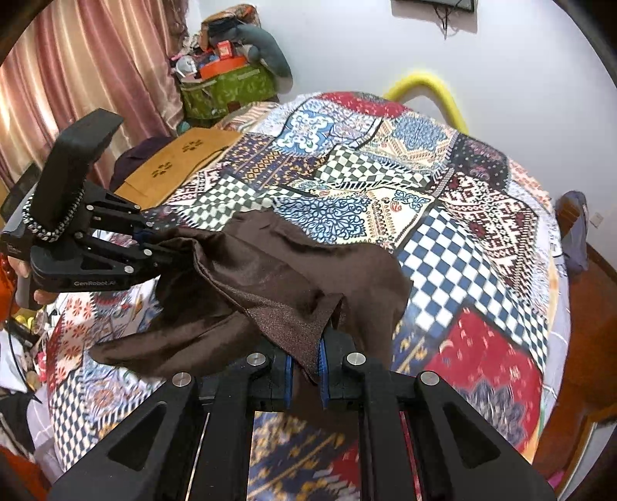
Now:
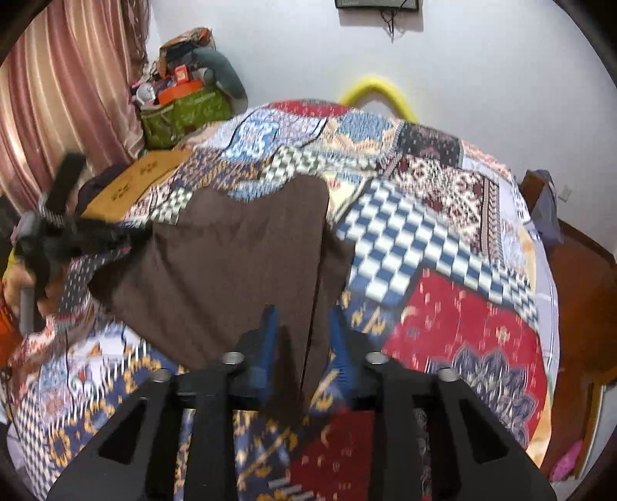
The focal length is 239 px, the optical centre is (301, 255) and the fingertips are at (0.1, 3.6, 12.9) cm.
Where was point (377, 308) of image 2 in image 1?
[423, 337]
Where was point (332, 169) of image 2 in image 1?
[391, 183]
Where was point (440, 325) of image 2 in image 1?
[469, 358]
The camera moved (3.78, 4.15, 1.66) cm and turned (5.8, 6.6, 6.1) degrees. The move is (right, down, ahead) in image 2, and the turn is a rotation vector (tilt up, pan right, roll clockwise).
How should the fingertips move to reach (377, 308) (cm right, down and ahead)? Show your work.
Same point in image 1: (423, 337)
Lens distortion: too large to triangulate
Estimated depth ≈ 17.4 cm
Right of the camera ≈ 5.8 cm
Down from the camera ≈ 4.1 cm
From the fingertips = (right, down, depth) - fingertips = (5.8, 4.1, 17.4) - (0.1, 3.6, 12.9) = (5.7, 0.5, 4.5) cm
If I closed now, would that point be between the fingertips? no
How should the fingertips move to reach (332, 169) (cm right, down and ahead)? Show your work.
Same point in image 1: (391, 183)
Lens distortion: small
Without the rotation = (391, 183) rotated by (-5.8, -6.6, -6.1) degrees = (353, 203)
Shift in y = 203 - 169 = 34 px
Pixels from centre = 203 - 255 = -52 px
Depth = (focal length * move down - pixels from centre * move ahead) / shift = (239 * 4.15 - (-52) * 1.66) / 34 = (991.85 - (-86.32)) / 34 = 1078.17 / 34 = 31.7 cm
Right of the camera ≈ 4.4 cm
Down from the camera ≈ -12.1 cm
From the fingertips = (right, down, depth) - fingertips = (4.4, -12.1, 31.7) - (0.1, 3.6, 12.9) = (4.3, -15.7, 18.8) cm
If I closed now, would that point be between the fingertips? no
